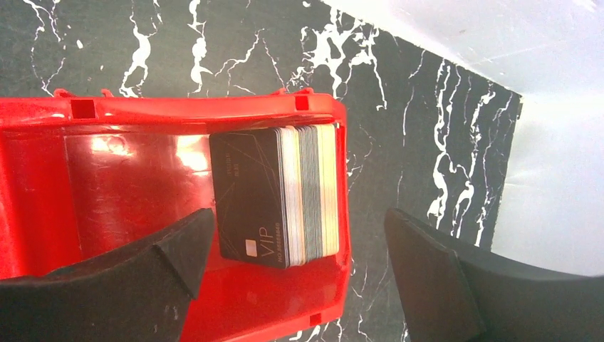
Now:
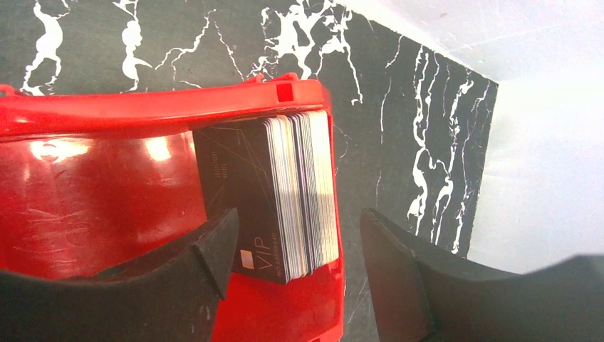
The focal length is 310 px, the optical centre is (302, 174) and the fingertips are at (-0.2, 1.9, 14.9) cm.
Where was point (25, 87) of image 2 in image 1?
[122, 88]
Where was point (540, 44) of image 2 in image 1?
[557, 57]
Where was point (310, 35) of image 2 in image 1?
[341, 50]
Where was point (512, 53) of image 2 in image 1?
[532, 66]
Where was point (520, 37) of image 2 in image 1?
[537, 51]
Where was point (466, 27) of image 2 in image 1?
[484, 42]
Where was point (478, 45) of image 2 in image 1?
[498, 58]
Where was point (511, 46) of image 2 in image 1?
[530, 60]
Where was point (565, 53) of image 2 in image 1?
[581, 67]
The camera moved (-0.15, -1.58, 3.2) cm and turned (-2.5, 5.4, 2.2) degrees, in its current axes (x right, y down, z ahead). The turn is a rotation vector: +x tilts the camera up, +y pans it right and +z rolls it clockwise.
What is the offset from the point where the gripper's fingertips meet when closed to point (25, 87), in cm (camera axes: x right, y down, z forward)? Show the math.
Match in image 1: (122, 88)
Lens distortion: small
With the camera's turn undone = (122, 88) rotated by (2.5, -5.4, -2.2) degrees = (74, 75)
Shift in x = 74 - 25 = 49 px
Pixels from centre = 74 - 302 = -228 px
Depth = (focal length · move right - pixels from centre · move ahead) / shift = (310 · (-0.15) - (-228) · 3.2) / 49 = (-46.5 - (-729.6)) / 49 = 683.1 / 49 = 13.9 cm
Right of the camera ≈ -12.6 cm
Down from the camera ≈ -4.0 cm
Offset = (right, down, depth) - fingertips = (-12.6, -4.0, 13.9) - (-0.2, 1.9, 14.9) = (-12.4, -5.9, -1.0) cm
Is that point where the fingertips would close? no
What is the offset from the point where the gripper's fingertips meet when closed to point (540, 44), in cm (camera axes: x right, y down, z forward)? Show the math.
Match in image 1: (557, 57)
Lens distortion: small
With the camera's turn undone = (557, 57) rotated by (2.5, -5.4, -2.2) degrees = (511, 41)
Shift in x = 511 - 540 = -29 px
Pixels from centre = 511 - 302 = 209 px
Depth = (focal length · move right - pixels from centre · move ahead) / shift = (310 · (-0.15) - 209 · 3.2) / (-29) = (-46.5 - 668.8) / (-29) = -715.3 / (-29) = 24.7 cm
Right of the camera ≈ 19.2 cm
Down from the camera ≈ -10.5 cm
Offset = (right, down, depth) - fingertips = (19.2, -10.5, 24.7) - (-0.2, 1.9, 14.9) = (19.4, -12.4, 9.8) cm
Is that point where the fingertips would close? no
